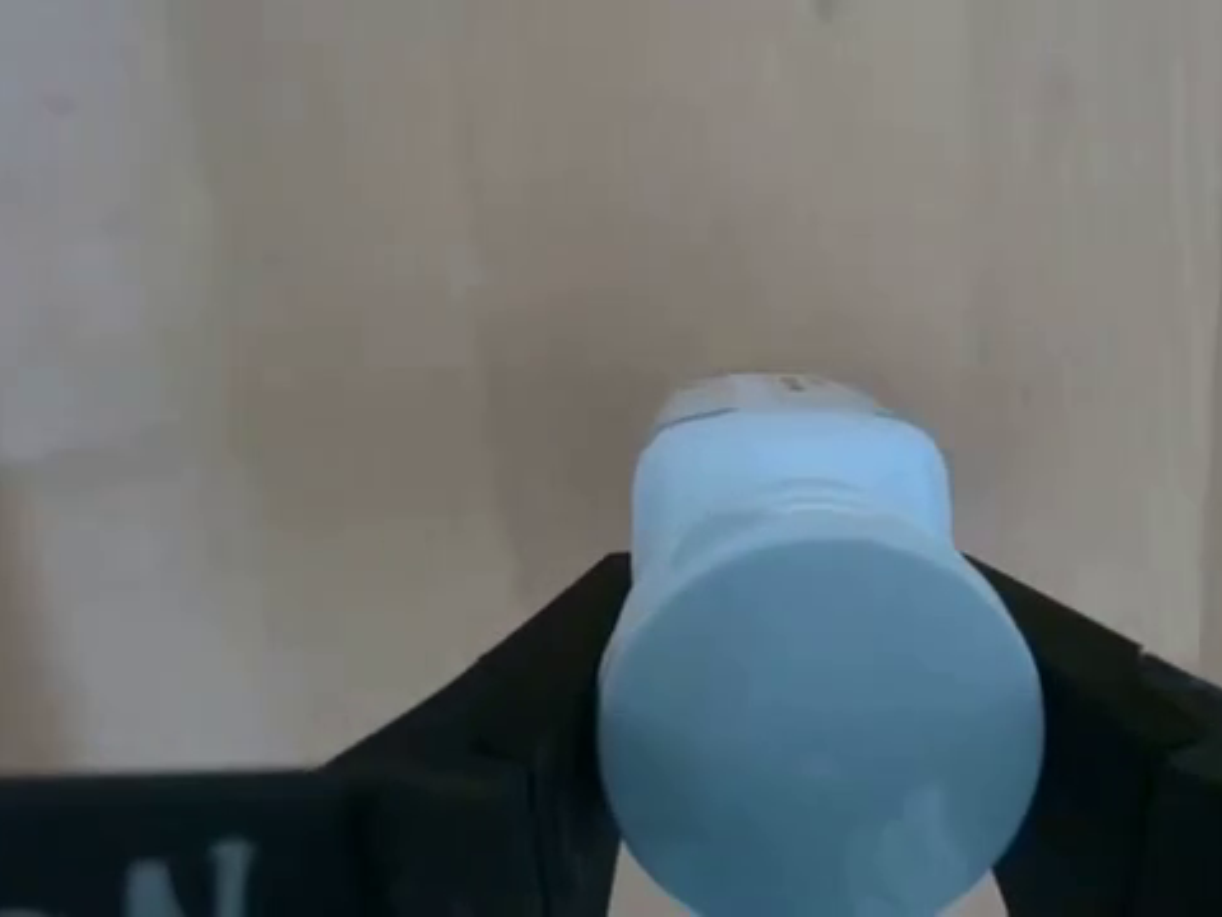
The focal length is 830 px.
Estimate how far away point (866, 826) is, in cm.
6.8
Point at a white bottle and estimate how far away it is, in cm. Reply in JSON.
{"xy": [821, 709], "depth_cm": 6.6}
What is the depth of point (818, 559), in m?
0.07
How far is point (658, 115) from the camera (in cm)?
14.6
